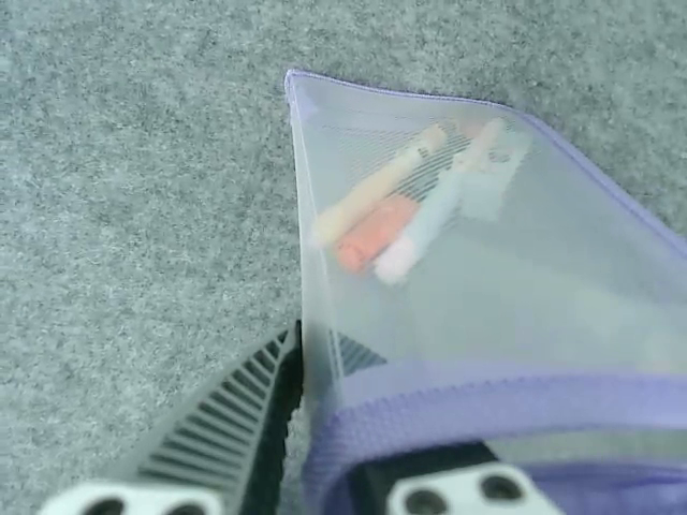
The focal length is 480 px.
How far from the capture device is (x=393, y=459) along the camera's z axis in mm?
80

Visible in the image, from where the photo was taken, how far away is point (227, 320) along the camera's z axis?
10.15 inches

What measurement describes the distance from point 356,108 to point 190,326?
0.14 metres

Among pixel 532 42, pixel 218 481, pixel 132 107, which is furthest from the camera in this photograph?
pixel 532 42

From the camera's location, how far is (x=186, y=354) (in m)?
0.26

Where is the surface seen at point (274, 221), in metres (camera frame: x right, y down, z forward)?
(-0.036, -0.020, 0.259)

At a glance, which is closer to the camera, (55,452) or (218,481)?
(218,481)

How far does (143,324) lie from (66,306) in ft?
0.13

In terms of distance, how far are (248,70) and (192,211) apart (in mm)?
80

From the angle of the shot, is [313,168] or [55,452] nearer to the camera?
[313,168]

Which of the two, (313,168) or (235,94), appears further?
(235,94)

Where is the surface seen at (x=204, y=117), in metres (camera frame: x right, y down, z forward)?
(-0.072, -0.074, 0.253)

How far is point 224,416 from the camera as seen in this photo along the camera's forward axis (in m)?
0.09

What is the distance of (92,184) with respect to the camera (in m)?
0.25

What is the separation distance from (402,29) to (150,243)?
175mm

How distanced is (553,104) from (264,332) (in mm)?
203

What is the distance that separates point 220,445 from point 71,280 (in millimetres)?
203

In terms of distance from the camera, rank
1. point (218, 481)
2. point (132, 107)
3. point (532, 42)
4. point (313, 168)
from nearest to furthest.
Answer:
point (218, 481), point (313, 168), point (132, 107), point (532, 42)

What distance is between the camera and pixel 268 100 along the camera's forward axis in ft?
0.84

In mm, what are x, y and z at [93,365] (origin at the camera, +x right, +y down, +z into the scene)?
(-129, 55, 252)

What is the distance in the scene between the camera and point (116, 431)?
25.4 cm

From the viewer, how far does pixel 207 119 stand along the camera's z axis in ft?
0.83

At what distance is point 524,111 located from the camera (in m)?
0.27
